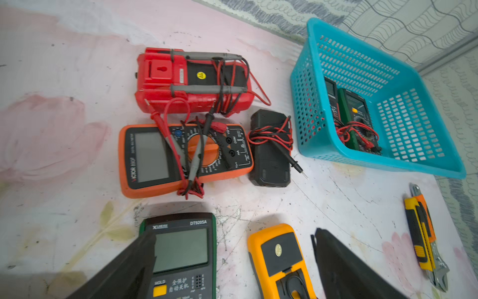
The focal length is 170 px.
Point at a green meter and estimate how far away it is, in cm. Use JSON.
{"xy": [183, 277], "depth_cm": 18.3}
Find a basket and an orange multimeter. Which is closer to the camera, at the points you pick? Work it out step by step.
Basket: at (415, 141), depth ≈ 40.2 cm
Orange multimeter: at (276, 257), depth ≈ 21.7 cm
Compare the depths: 21.7 < 40.2
Closer to the camera: orange multimeter
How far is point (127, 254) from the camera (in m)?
0.074
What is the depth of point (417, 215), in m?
0.372
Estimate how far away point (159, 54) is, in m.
0.238
